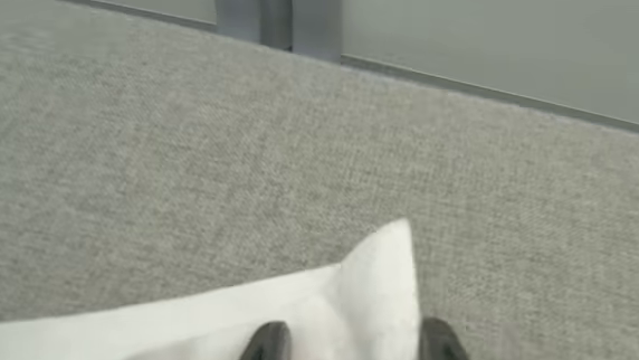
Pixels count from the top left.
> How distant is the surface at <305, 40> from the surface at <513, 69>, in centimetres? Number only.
17.7
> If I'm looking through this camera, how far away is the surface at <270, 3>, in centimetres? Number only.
48.1
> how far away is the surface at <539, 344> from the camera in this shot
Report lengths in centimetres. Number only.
11.0
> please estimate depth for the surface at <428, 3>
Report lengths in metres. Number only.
0.448
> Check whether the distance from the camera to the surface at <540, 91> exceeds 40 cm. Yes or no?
Yes.
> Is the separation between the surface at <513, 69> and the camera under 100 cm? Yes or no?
Yes.
